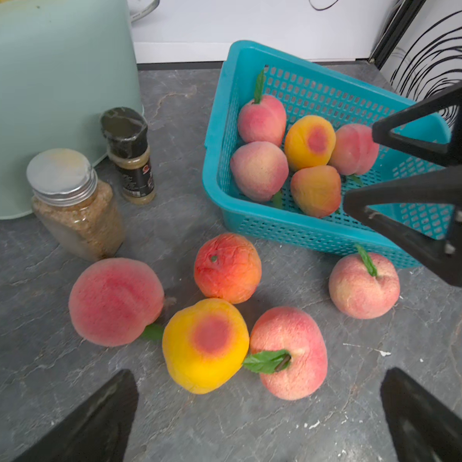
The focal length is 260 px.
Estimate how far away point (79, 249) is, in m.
0.251
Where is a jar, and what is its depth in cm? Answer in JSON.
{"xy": [74, 204], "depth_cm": 20.3}
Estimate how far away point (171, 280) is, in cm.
29.7
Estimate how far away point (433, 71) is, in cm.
61.2
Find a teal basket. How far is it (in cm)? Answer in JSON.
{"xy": [315, 90], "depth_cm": 39.6}
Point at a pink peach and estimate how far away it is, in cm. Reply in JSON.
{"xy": [285, 329], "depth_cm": 23.9}
